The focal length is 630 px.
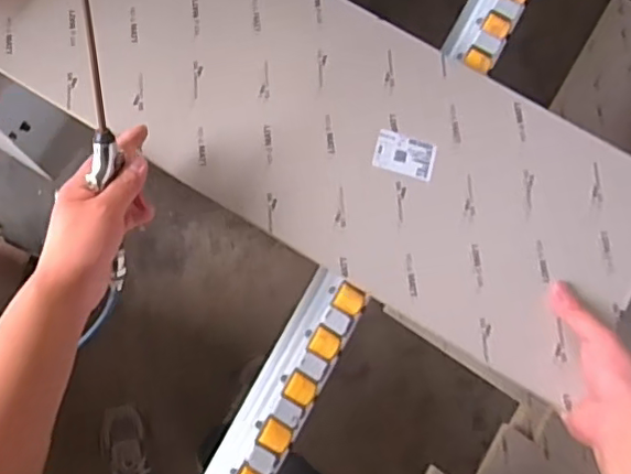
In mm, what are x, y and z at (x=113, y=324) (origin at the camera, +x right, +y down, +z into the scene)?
(-477, 209, 1471)

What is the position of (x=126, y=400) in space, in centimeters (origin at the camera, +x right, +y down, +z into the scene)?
(-44.7, 38.2, 148.5)

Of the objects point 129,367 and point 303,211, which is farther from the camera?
point 129,367

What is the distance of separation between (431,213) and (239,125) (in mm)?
210

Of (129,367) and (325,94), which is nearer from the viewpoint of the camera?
(325,94)

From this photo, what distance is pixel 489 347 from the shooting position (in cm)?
67.5

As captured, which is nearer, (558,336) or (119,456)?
(558,336)

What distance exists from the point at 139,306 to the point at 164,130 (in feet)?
3.123

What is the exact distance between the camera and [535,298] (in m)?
0.692

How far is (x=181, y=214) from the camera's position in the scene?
59.27 inches

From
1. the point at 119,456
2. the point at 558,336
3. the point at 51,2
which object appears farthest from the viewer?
the point at 119,456

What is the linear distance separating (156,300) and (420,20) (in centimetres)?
88.7

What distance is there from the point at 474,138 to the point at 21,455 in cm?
51.2

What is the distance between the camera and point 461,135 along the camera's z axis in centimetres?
68.6

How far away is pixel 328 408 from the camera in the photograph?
5.359 ft

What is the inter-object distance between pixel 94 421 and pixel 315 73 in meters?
1.118

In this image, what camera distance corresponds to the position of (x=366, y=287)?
66.0 centimetres

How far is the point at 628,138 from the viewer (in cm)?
128.9

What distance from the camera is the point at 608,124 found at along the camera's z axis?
129.4cm

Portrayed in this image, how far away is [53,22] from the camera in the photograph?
59.7 cm

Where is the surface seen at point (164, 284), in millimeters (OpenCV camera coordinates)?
(-364, 116, 1506)

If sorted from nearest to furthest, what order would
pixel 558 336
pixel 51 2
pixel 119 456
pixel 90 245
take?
pixel 90 245, pixel 51 2, pixel 558 336, pixel 119 456

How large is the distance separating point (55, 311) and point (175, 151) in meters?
0.215
